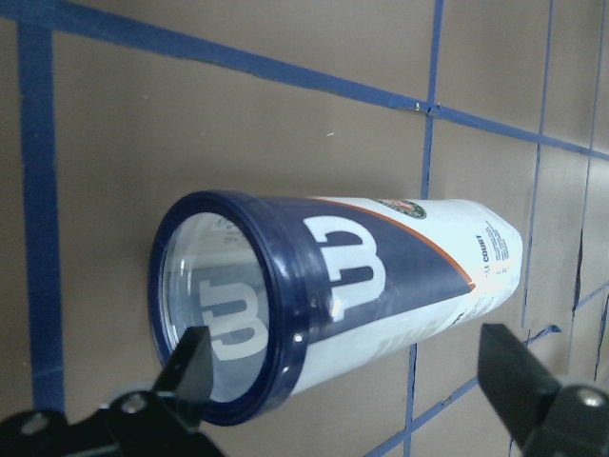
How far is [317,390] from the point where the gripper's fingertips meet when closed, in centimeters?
11.3

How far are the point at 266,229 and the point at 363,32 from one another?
168 mm

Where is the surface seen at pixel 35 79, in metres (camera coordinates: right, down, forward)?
(-0.087, -0.046, 0.139)

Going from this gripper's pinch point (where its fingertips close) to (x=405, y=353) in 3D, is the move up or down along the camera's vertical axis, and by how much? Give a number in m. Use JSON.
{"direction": "down", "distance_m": 0.054}

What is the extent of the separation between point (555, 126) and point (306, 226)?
1.600ft

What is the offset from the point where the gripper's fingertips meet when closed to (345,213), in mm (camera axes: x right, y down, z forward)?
(1, -44, 6)

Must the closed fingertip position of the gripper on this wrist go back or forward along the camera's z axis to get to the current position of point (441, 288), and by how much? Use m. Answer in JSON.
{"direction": "forward", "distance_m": 0.030}

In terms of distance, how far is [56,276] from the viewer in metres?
0.15

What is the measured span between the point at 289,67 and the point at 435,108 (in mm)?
143

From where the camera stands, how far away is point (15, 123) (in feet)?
0.45

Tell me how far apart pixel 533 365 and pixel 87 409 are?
0.15 metres

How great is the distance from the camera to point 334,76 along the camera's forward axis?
0.24 metres

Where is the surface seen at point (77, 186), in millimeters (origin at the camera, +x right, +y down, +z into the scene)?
(-80, -14, 152)

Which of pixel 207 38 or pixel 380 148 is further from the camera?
pixel 380 148

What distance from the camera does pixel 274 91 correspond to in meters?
0.21

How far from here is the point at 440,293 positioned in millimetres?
189

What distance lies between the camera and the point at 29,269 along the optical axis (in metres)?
0.14

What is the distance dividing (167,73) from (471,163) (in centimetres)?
27.5

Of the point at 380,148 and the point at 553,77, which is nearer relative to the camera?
the point at 380,148

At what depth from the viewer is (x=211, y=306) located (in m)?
0.17

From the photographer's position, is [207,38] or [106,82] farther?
[207,38]

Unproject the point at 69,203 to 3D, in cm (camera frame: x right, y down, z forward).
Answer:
(-8.2, -0.8, 15.1)

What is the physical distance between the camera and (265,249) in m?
0.13

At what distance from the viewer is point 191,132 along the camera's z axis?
0.593 feet

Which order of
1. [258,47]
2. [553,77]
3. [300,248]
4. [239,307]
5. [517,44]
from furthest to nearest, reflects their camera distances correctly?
[553,77] → [517,44] → [258,47] → [239,307] → [300,248]

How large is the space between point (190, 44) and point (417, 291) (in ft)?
0.43

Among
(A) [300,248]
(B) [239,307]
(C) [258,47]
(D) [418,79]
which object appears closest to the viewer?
(A) [300,248]
